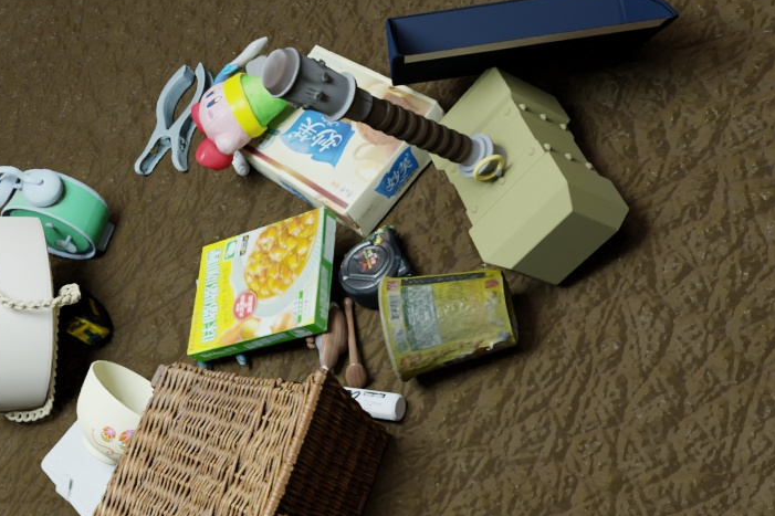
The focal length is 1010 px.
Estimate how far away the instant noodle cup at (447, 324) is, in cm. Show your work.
Opposite edges: (383, 332), (512, 304)
True span ≈ 11.8 cm
Span in the image = √((512 - 383)² + (332 - 304)²) = 132 px
Depth = focal length × true span / span in the image = 1010 × 11.8 / 132 = 90.3 cm
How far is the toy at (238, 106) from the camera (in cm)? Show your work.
Opposite edges: (266, 40), (196, 160)
True span ≈ 15.4 cm
Span in the image = √((266 - 196)² + (160 - 40)²) = 139 px
Depth = focal length × true span / span in the image = 1010 × 15.4 / 139 = 111.9 cm
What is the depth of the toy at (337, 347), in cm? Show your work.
Opposite edges: (344, 298), (362, 388)
True span ≈ 9.0 cm
Span in the image = √((362 - 344)² + (388 - 298)²) = 92 px
Depth = focal length × true span / span in the image = 1010 × 9.0 / 92 = 98.8 cm
